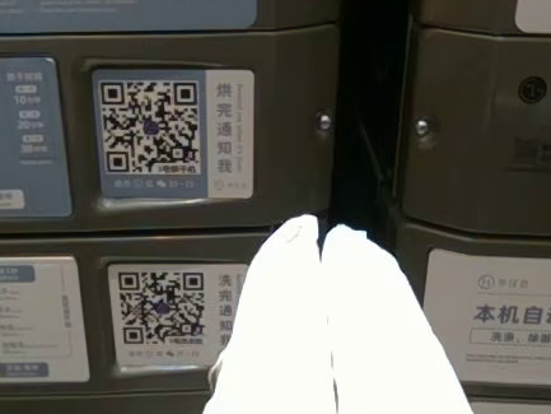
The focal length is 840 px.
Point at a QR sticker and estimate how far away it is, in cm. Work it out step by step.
Pixel: (149, 110)
Edges: (101, 127), (201, 127)
Apparent size = 201 − 101 = 100 px
Physical size ≈ 6.4 cm
Depth = focal length × physical size ÷ apparent size = 840 × 6.4 ÷ 100 = 53.8 cm
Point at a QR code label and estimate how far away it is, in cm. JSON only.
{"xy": [172, 297], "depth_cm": 60.1}
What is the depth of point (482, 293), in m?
0.59
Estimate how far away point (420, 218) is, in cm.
58.0
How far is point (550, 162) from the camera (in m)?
0.53
